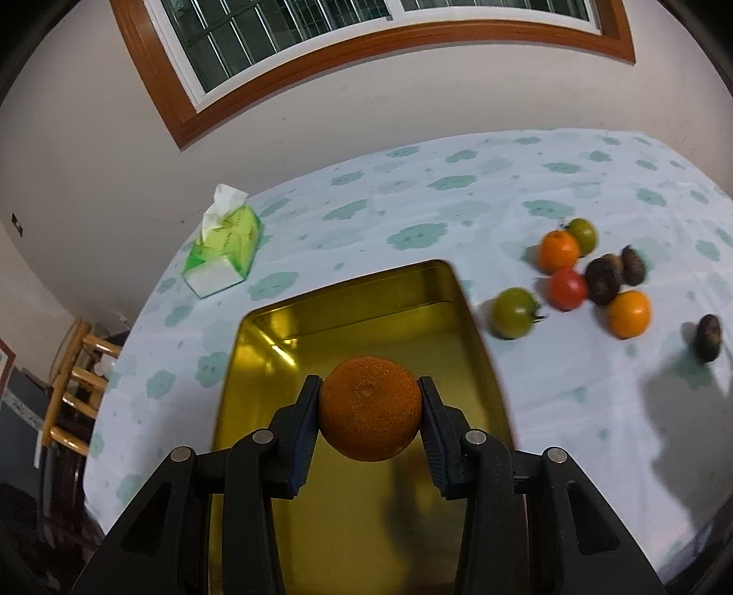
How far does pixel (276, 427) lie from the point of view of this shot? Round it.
The camera sees pixel (276, 427) at a depth of 8 centimetres.
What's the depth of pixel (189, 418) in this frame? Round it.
Looking through the camera, pixel (189, 418) is about 23 centimetres away.
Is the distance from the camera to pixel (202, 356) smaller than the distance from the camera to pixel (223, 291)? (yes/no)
Yes
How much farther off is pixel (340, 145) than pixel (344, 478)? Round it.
Along the optical axis, pixel (340, 145) is offset behind pixel (344, 478) by 53 centimetres.
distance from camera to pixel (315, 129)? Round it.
The z-distance from the camera to pixel (315, 129) is 65 centimetres.
